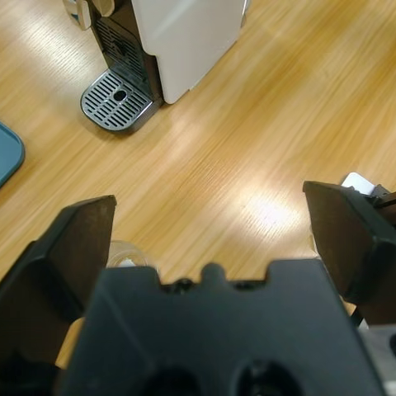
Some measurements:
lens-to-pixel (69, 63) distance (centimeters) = 40
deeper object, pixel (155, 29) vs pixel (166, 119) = pixel (166, 119)
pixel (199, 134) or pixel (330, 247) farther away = pixel (199, 134)
